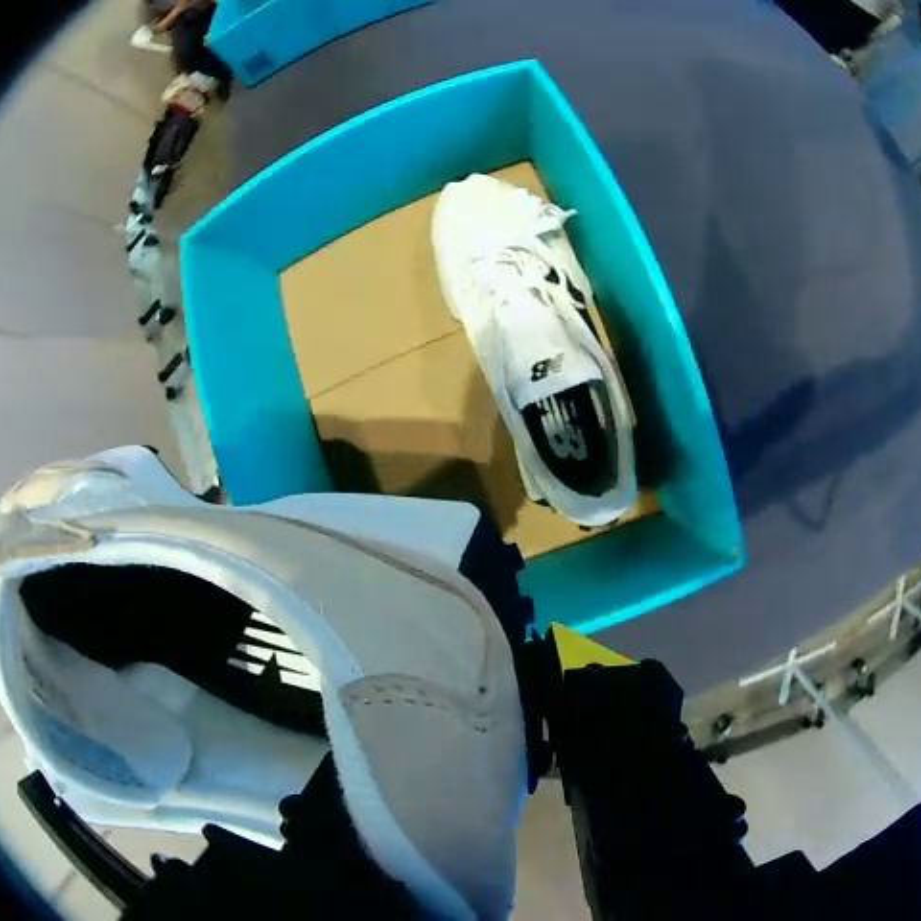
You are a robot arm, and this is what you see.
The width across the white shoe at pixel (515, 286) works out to 2.9in.
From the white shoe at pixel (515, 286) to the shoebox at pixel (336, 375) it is 7.7in.
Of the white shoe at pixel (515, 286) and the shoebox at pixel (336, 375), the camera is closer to the white shoe.
